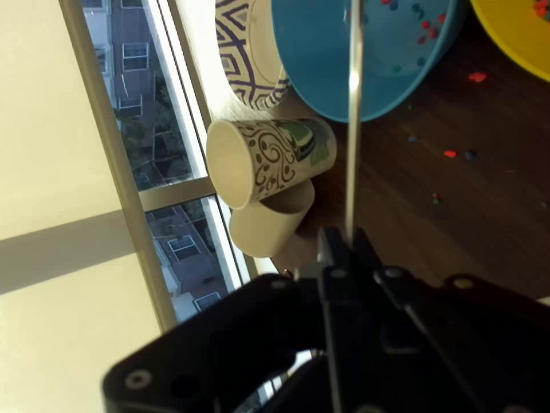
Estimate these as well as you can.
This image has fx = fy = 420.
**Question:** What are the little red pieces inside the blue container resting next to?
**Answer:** Small green pieces

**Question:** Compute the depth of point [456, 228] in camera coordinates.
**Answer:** 34.1 cm

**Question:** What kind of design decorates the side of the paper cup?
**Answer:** Dark swirls with some green

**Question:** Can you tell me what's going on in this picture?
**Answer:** A dark gripper is over a brown table by a window, with a blue bowl, part of a yellow one, cups, a patterned plate and small scattered pieces.

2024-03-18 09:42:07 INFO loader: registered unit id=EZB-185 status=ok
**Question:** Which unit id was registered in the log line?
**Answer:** EZB-185

